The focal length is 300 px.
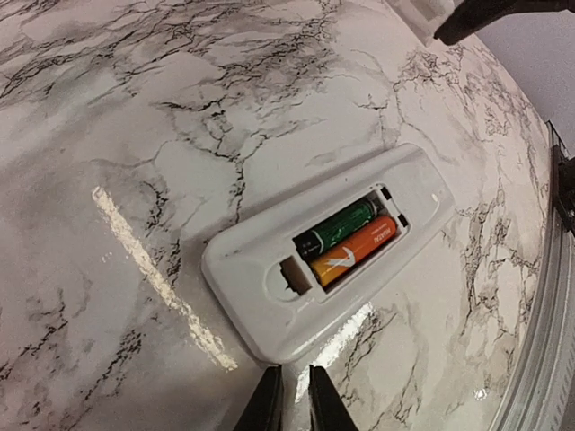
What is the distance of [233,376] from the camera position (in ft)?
0.31

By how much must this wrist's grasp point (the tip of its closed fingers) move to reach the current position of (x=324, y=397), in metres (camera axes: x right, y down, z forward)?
(0.007, -0.007, -0.022)

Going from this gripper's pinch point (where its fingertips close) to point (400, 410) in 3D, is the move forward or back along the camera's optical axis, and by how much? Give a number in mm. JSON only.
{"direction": "forward", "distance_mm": 20}

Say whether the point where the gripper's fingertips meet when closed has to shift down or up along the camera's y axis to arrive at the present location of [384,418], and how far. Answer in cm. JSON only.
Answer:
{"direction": "down", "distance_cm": 3.2}

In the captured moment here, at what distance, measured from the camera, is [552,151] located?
0.37m

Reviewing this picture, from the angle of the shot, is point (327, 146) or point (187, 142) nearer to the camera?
point (187, 142)

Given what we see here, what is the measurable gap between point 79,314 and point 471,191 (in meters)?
0.23

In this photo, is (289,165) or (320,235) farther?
(289,165)

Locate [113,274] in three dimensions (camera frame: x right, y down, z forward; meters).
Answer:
(-0.061, 0.018, 0.091)

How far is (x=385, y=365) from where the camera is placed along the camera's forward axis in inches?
4.66

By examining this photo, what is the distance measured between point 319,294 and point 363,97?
0.446ft

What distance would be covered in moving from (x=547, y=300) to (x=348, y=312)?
9.33 inches

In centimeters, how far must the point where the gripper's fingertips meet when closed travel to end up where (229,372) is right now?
2.3

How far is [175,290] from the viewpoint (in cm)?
9.8

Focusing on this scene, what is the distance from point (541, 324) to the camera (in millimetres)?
184

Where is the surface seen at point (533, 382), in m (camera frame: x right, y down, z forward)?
(0.183, 0.122, 0.158)

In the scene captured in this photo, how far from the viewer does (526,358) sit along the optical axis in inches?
6.38

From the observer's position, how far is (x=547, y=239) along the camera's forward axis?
0.24m

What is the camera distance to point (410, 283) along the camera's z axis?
13.9 centimetres

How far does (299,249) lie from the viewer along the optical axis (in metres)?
0.10

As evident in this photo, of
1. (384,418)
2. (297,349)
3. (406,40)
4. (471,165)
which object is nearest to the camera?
(297,349)

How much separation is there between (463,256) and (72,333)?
0.20m

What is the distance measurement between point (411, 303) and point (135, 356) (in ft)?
0.40

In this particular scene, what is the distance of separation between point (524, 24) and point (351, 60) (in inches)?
19.48

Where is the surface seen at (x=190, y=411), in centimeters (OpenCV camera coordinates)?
(-3.5, 6.4, 8.4)

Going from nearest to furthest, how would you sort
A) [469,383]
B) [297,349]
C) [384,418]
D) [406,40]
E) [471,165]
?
[297,349], [384,418], [469,383], [471,165], [406,40]

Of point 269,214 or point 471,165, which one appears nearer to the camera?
point 269,214
